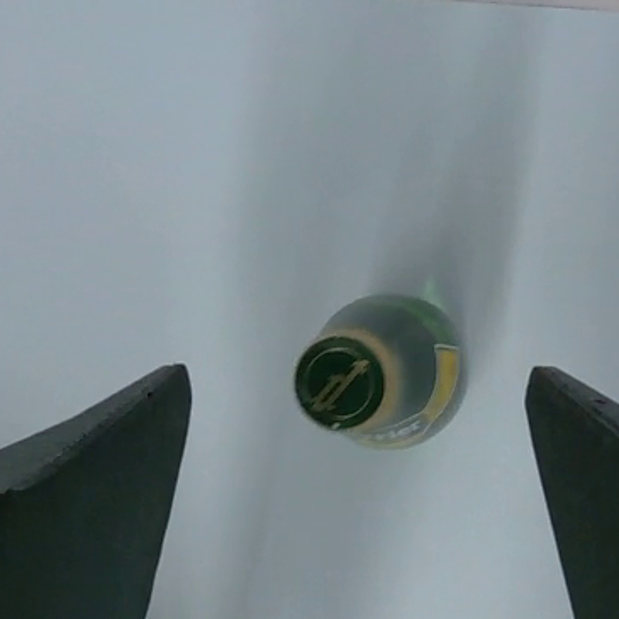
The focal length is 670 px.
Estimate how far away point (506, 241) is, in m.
0.356
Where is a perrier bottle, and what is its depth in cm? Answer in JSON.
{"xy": [379, 379], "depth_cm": 17.6}
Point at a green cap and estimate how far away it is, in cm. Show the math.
Position in the image: (338, 375)
Endpoints: (340, 336), (340, 428)
Apparent size = 428 - 336 = 92 px
True size ≈ 2.4 cm
Distance = focal length × true size / apparent size = 670 × 2.4 / 92 = 17.5 cm
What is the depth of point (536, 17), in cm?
36.3
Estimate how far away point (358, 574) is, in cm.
35.5
